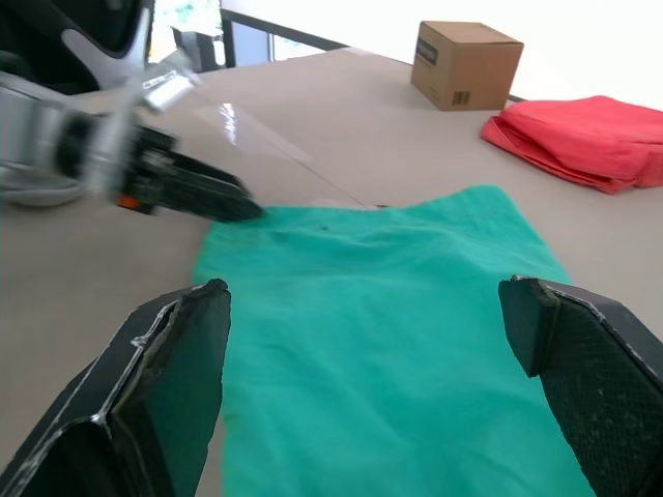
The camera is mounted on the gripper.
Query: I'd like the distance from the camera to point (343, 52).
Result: 78.5 centimeters
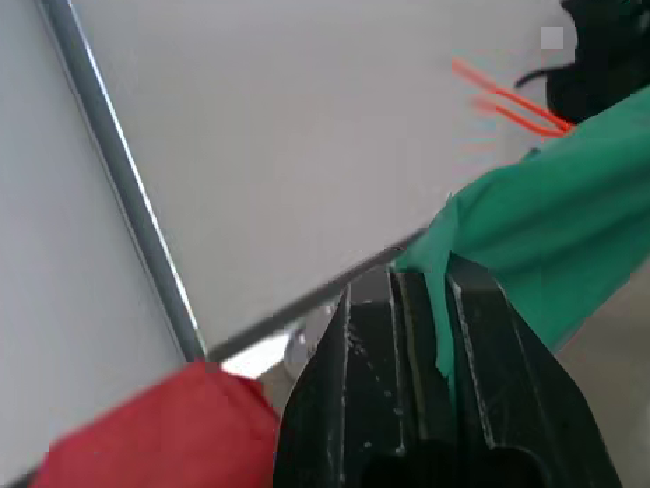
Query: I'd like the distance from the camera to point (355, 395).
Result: 6.1 centimeters
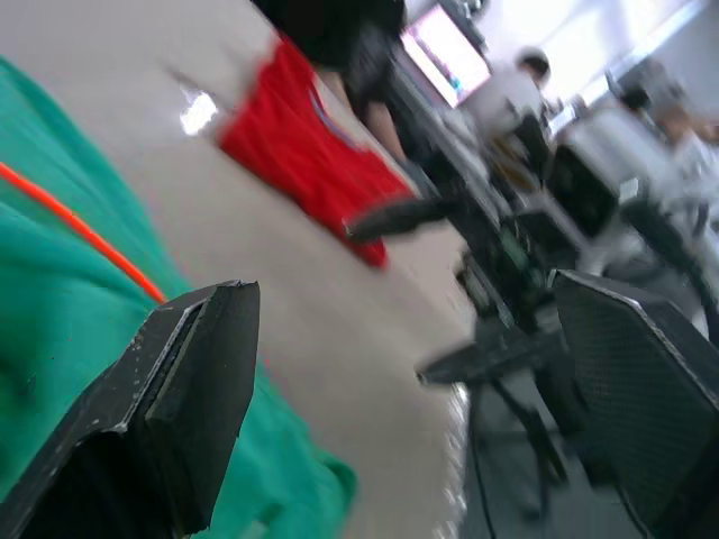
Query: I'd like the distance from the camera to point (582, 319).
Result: 9.0 centimeters
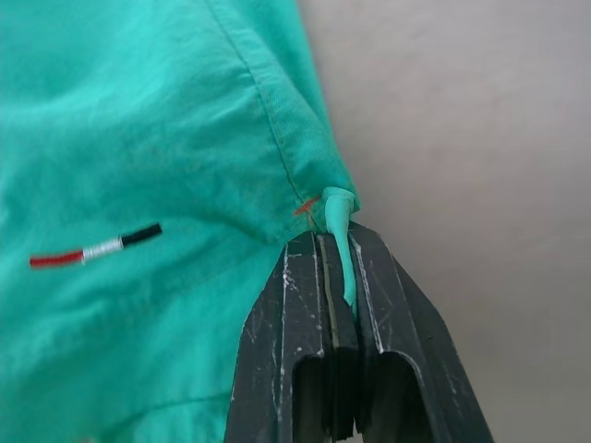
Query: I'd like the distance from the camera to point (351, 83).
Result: 10.9 centimeters
